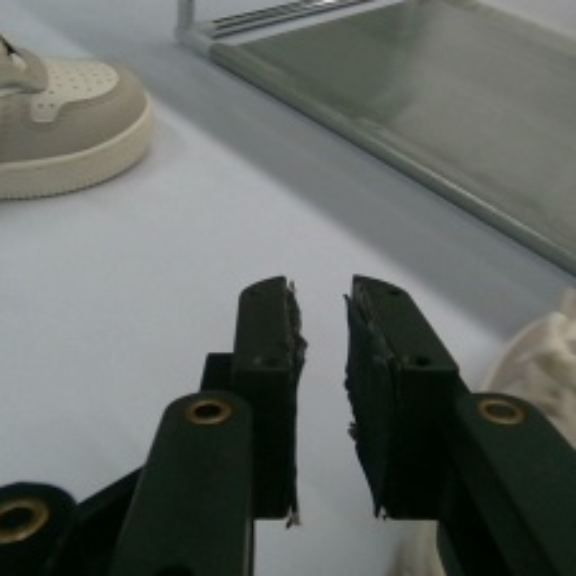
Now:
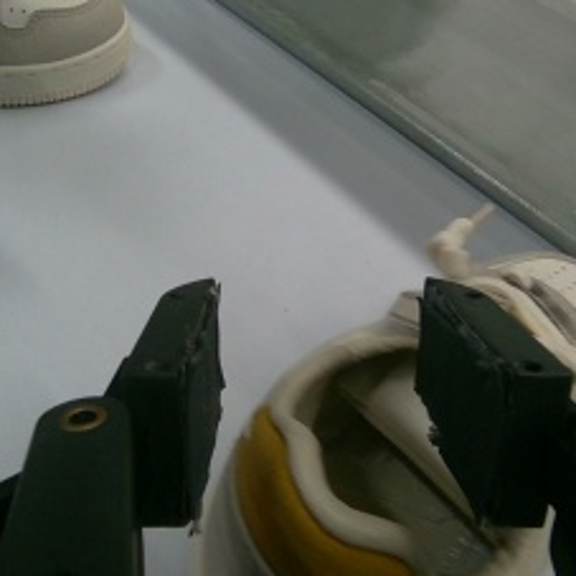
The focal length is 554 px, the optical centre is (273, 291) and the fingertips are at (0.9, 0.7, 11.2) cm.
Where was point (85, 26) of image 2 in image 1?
[111, 113]
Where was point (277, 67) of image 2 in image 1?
[297, 131]
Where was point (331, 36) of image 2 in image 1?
[344, 96]
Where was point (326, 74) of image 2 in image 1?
[346, 136]
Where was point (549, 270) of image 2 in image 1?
out of view
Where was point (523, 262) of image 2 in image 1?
out of view
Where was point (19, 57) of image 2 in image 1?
[48, 149]
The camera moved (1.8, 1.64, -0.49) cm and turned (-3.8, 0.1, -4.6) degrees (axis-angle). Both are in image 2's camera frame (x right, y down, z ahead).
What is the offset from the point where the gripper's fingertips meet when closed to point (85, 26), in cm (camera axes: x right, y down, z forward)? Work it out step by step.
Same point in image 1: (111, 113)
Lens distortion: small
Without the rotation = (111, 113) rotated by (3.8, -0.1, 4.6) degrees = (123, 59)
Parallax in x = 123 - 85 = 38 px
Pixels from centre = 123 - 273 = -150 px
Depth = (focal length * move right - pixels from centre * move ahead) / parallax = (554 * 1.8 - (-150) * (-0.49)) / 38 = (997.2 - 73.5) / 38 = 923.7 / 38 = 24.3 cm
Right of the camera = (x - centre x) * depth / focal length = (85 - 273) * 24.3 / 554 = -8.2 cm
Down from the camera = (y - centre y) * depth / focal length = (26 - 291) * 24.3 / 554 = -11.6 cm
From the fingertips = (right, down, depth) - fingertips = (-8.2, -11.6, 24.3) - (0.9, 0.7, 11.2) = (-9.1, -12.3, 13.1) cm
Would the fingertips close on that exact spot? no
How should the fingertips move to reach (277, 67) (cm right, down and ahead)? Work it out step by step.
Same point in image 1: (297, 131)
Lens distortion: small
Without the rotation = (297, 131) rotated by (3.8, -0.1, 4.6) degrees = (311, 93)
Parallax in x = 311 - 277 = 34 px
Pixels from centre = 311 - 273 = 38 px
Depth = (focal length * move right - pixels from centre * move ahead) / parallax = (554 * 1.8 - 38 * (-0.49)) / 34 = (997.2 - (-18.62)) / 34 = 1015.82 / 34 = 29.9 cm
Right of the camera = (x - centre x) * depth / focal length = (277 - 273) * 29.9 / 554 = 0.2 cm
Down from the camera = (y - centre y) * depth / focal length = (67 - 291) * 29.9 / 554 = -12.1 cm
From the fingertips = (right, down, depth) - fingertips = (0.2, -12.1, 29.9) - (0.9, 0.7, 11.2) = (-0.7, -12.8, 18.7) cm
Would the fingertips close on that exact spot? no
